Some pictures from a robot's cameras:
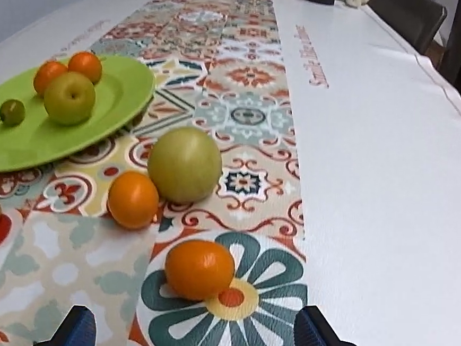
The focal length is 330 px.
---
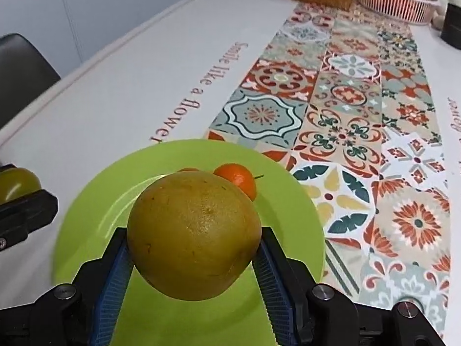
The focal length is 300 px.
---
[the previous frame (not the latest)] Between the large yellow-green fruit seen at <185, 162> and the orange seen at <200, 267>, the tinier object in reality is the orange.
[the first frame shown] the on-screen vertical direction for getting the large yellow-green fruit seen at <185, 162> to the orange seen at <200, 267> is down
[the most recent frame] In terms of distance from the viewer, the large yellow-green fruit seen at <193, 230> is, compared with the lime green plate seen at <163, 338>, closer.
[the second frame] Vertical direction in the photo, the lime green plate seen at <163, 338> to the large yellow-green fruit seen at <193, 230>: up.
